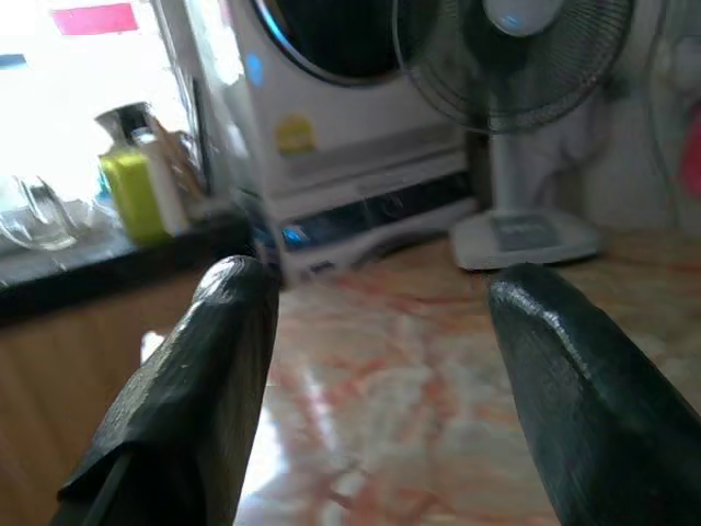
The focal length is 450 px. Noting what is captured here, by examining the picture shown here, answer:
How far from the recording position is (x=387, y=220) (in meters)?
1.05

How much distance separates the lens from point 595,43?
0.66 metres

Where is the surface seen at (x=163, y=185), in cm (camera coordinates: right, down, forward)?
(-45.3, -17.8, 104.7)

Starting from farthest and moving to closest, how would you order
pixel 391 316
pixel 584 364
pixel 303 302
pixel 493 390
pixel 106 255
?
pixel 106 255 → pixel 303 302 → pixel 391 316 → pixel 493 390 → pixel 584 364

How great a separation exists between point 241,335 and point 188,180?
50.48 inches

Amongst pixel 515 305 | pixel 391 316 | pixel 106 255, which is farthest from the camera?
pixel 106 255

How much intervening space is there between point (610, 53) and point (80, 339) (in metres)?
1.14

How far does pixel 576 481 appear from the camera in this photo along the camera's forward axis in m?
0.07

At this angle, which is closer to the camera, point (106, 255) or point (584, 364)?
point (584, 364)

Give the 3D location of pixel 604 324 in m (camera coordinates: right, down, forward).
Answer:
(0.041, 0.011, 0.071)

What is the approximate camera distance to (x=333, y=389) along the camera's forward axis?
506 millimetres

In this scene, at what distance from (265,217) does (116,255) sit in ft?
1.09

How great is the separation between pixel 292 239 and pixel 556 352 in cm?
92.3

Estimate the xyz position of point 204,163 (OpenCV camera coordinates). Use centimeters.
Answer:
(-43.3, -28.0, 127.5)

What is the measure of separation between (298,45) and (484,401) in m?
0.78

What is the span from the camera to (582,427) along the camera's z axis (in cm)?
6.5

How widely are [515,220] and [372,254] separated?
352mm

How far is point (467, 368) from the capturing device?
1.645 ft

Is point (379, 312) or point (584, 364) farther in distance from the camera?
point (379, 312)

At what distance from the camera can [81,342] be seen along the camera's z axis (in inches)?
37.91

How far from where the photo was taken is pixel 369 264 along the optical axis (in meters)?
1.03

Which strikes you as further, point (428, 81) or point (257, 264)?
point (428, 81)

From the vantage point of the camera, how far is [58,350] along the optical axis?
950 mm
